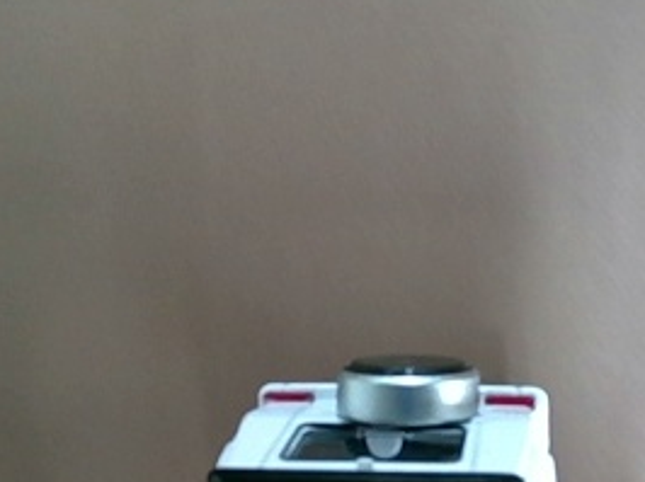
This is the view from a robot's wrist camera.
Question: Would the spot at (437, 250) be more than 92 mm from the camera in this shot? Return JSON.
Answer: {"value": true}

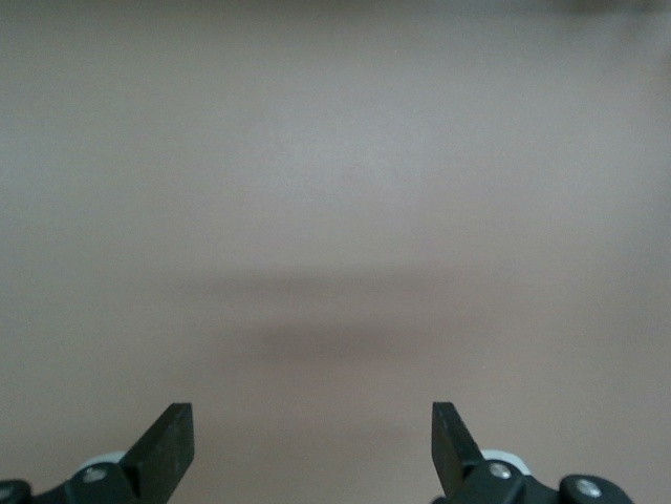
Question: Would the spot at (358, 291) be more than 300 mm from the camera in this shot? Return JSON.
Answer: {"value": true}

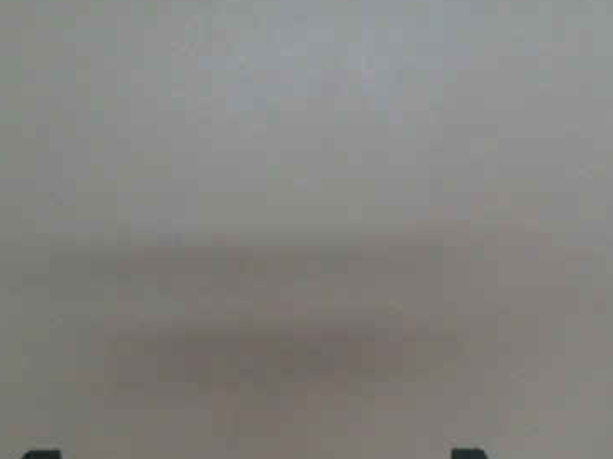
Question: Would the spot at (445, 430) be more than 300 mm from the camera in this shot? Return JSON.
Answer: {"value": true}

